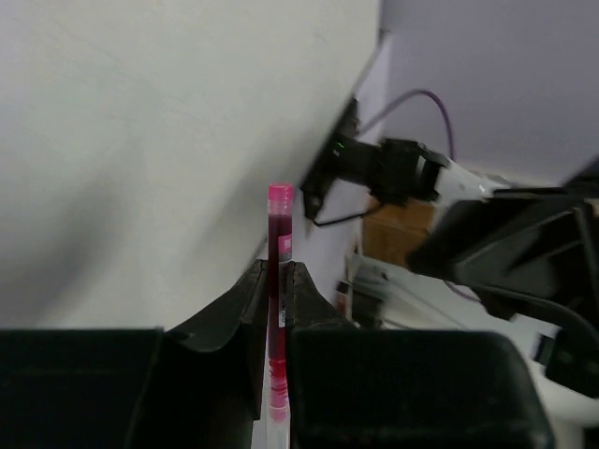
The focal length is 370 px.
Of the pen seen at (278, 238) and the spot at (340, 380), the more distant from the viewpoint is the pen seen at (278, 238).
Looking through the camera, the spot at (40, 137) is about 6in away.
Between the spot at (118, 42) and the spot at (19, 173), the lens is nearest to the spot at (19, 173).
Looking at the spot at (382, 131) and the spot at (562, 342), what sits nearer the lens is the spot at (562, 342).
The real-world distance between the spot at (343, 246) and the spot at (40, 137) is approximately 29in.
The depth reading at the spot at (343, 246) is 34in.
